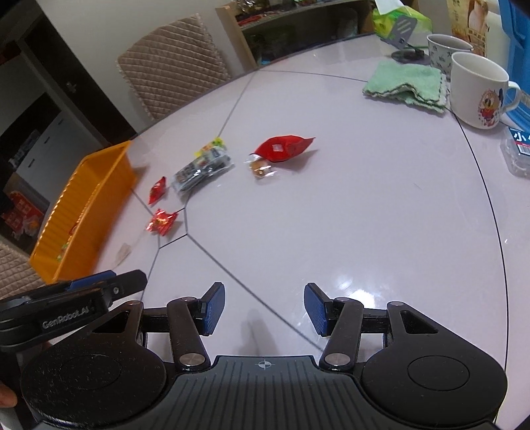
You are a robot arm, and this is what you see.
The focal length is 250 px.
the plump red snack pouch near column 280, row 148 distance from viewpoint	27.0 centimetres
the plump red snack pouch near column 280, row 148 aperture needed	2.8 centimetres
